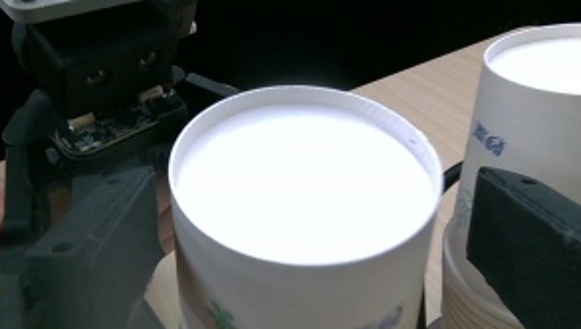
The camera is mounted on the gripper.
Operator: Tell me: the surface at column 151, row 159 or the surface at column 244, row 42, which is nearer the camera?
Robot: the surface at column 151, row 159
Operator: The surface at column 478, row 302 nearer to the lens than the surface at column 258, row 104? Reply YES or NO.
Robot: NO
Operator: Compute the depth of the surface at column 240, row 137 in camera coordinates. (in mm)
Robot: 76 millimetres
Operator: Along the viewing direction, how far away is the surface at column 201, row 266? (in mm)
Robot: 64 millimetres
Operator: Say how far the surface at column 201, row 266 is from the surface at column 244, row 42. (in mm)
Robot: 794 millimetres
Operator: how far away is the surface at column 240, row 137 from the surface at column 258, row 104
(in mm)
Robot: 10 millimetres
Operator: Compute the depth of the surface at column 411, row 147 in camera coordinates. (in mm)
Robot: 77 millimetres
